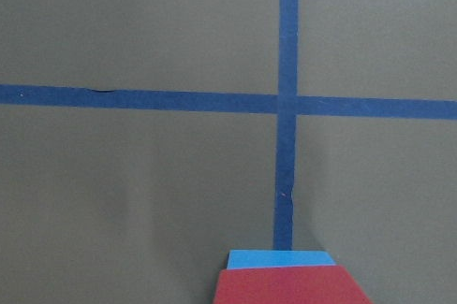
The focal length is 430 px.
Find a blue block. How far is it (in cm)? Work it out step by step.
Position in the image: (240, 258)
Opposite edges: (228, 259), (331, 259)
Size in pixels = 331 - 228 = 103 px
Physical size ~ 5.0 cm
Depth = focal length * physical size / size in pixels = 430 * 5.0 / 103 = 20.9 cm
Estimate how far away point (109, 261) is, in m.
0.222
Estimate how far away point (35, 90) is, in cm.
22.5
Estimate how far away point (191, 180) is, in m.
0.226
